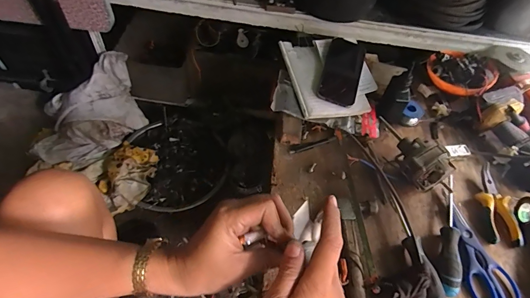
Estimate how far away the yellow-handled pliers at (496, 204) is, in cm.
61.1
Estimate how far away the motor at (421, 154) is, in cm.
63.4
